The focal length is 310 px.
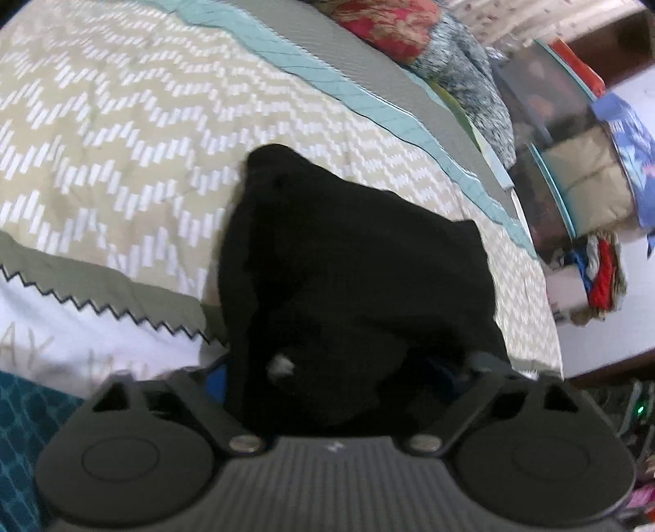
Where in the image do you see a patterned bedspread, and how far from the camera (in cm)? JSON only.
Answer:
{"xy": [122, 122], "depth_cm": 12.3}

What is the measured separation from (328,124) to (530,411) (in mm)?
280

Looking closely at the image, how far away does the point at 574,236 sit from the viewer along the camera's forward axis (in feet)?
2.307

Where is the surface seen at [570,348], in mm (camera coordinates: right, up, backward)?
(1322, -367, -1322)

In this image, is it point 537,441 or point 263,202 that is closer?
point 537,441

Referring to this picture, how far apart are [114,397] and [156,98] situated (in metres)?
0.175

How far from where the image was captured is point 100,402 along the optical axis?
2.61 inches

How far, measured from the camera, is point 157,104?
0.143 m

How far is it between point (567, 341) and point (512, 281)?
55.11 inches

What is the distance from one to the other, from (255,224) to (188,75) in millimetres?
146

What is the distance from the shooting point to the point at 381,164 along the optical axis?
11.82 inches

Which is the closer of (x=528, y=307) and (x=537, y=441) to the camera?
(x=537, y=441)

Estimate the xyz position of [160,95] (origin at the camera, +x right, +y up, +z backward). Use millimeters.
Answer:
(-113, 120, -146)

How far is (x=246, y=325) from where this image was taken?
0.119m

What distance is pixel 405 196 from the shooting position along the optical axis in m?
0.303

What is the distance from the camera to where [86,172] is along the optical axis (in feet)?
0.341

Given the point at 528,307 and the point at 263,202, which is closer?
the point at 263,202

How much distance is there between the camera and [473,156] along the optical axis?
57.9 centimetres
